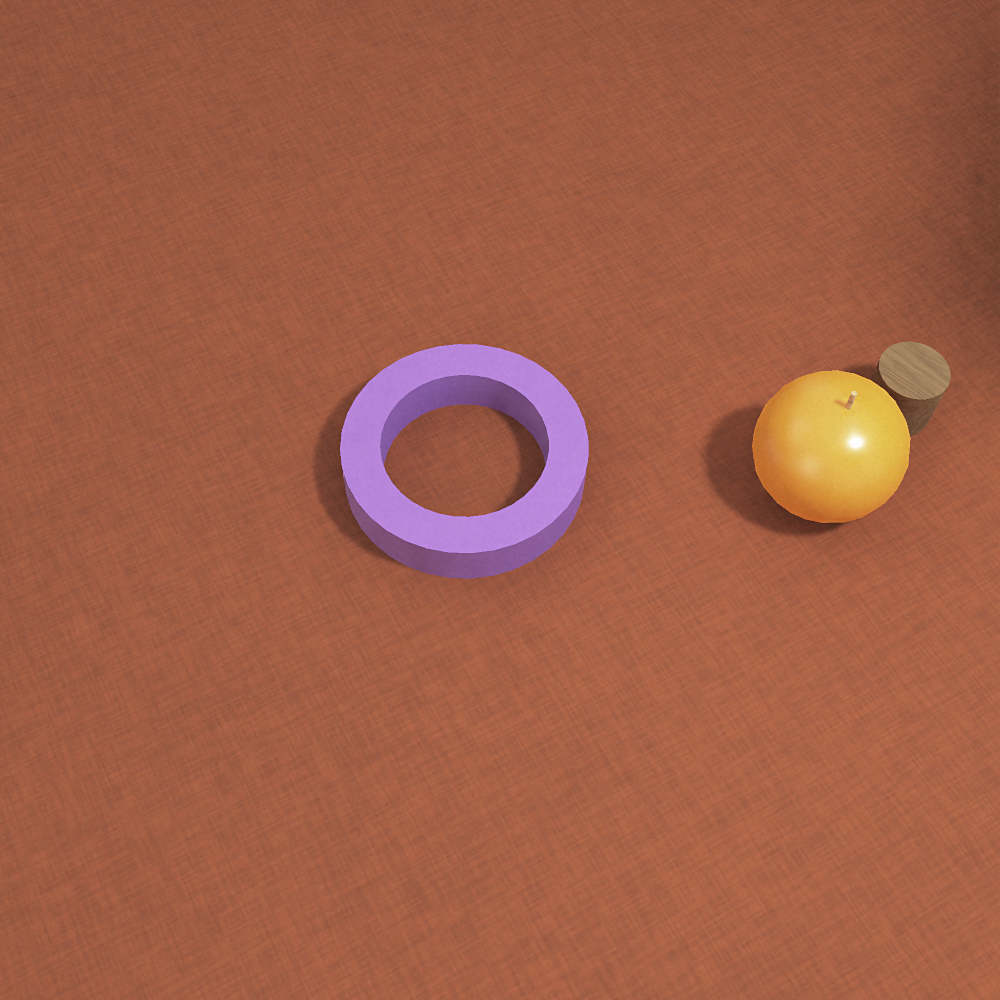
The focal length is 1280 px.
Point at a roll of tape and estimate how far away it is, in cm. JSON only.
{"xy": [465, 385], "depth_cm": 60.3}
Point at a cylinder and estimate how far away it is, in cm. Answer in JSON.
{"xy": [913, 380], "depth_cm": 58.9}
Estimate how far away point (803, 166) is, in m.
0.70
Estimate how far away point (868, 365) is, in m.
0.63
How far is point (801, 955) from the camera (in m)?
0.49
